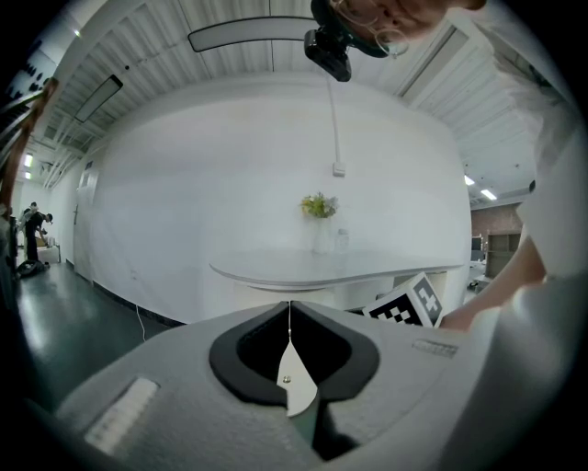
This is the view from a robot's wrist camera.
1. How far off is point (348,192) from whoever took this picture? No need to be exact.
~938 mm
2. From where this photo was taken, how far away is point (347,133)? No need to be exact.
~968 mm
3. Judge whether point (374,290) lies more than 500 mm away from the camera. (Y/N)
Y
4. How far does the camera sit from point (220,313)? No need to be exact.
~875 mm
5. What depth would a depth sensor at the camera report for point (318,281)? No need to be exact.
~290 mm
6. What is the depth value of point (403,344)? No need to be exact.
~46 mm
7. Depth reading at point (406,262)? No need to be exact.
~522 mm
